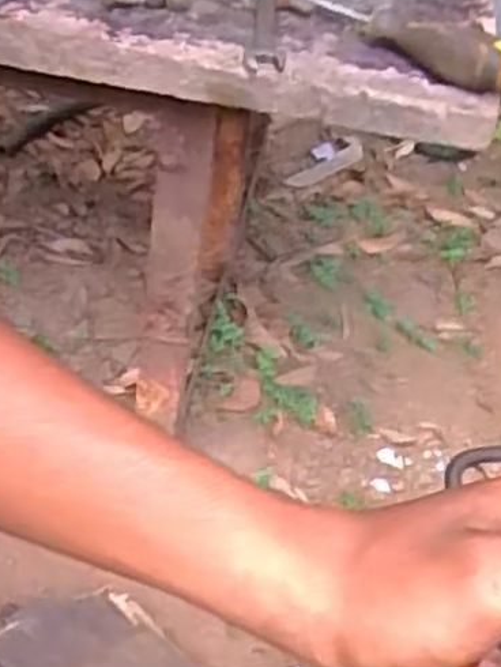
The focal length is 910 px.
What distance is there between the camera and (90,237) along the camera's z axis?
3.362 ft

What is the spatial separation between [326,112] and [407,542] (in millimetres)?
306

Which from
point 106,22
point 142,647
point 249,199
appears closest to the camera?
point 106,22

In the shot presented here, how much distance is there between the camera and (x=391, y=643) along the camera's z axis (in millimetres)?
257

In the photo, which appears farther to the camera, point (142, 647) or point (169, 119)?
point (142, 647)

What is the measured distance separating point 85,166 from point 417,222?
411 millimetres

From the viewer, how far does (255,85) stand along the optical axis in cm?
50.4

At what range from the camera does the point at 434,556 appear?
256mm

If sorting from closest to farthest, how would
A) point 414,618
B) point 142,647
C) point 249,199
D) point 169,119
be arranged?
point 414,618 < point 169,119 < point 142,647 < point 249,199

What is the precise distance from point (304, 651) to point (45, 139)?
984 mm

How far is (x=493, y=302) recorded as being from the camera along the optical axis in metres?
0.984

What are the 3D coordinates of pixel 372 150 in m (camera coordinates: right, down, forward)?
(0.156, -0.235, 1.163)

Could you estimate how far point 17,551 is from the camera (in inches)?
28.60

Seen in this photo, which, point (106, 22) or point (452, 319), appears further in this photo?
point (452, 319)

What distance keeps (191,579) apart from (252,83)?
1.024ft

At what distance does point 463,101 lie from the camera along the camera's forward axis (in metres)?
0.491

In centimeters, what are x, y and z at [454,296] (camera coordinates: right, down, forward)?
(22.0, -4.1, 98.8)

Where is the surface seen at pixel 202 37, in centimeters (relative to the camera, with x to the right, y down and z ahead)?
(-2.8, -17.4, 52.9)

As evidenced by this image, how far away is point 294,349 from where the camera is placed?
0.922 m

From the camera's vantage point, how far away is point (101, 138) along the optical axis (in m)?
1.215

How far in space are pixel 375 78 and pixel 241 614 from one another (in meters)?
0.330

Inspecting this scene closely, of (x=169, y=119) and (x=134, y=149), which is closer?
(x=169, y=119)
